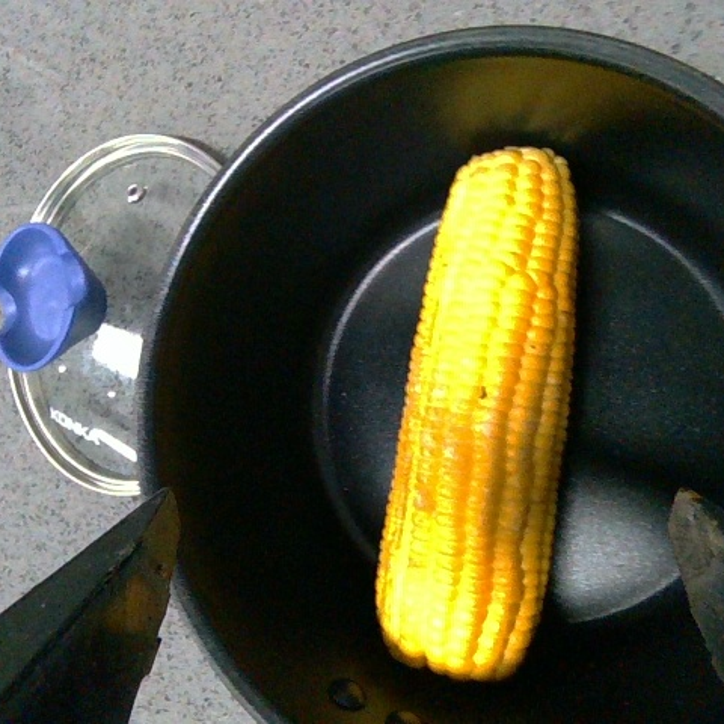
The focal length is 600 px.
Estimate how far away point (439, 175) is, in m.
0.193
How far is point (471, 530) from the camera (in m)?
0.167
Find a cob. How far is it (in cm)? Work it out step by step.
Pixel: (483, 408)
Edge pixels: (449, 675), (519, 148)
Size in pixels = sqrt((519 - 449)^2 + (675 - 148)^2) = 532 px
Physical size: about 15.3 cm
Distance = focal length * physical size / size in pixels = 600 * 15.3 / 532 = 17.3 cm
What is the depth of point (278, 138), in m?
0.160
